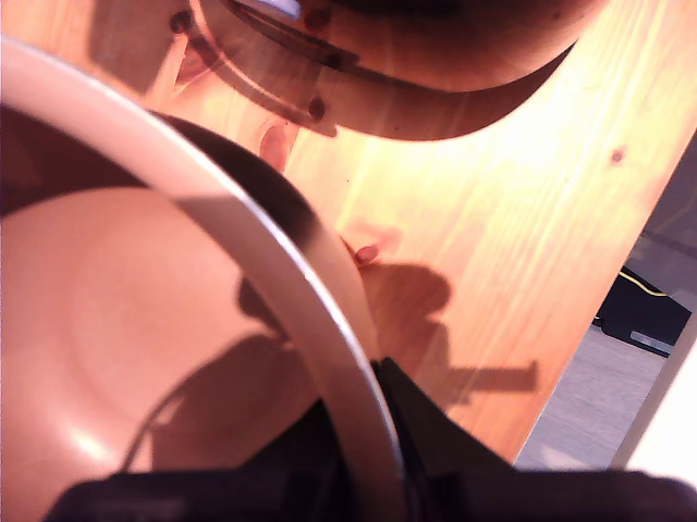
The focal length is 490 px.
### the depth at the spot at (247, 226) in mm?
78 millimeters

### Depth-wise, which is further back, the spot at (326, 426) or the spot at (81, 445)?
the spot at (81, 445)

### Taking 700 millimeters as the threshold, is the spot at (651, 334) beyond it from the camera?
yes

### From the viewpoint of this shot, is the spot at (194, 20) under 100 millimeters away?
no

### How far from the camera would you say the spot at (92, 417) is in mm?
167 millimeters

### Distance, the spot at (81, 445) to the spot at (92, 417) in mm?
9 millimeters

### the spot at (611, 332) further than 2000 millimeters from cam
no

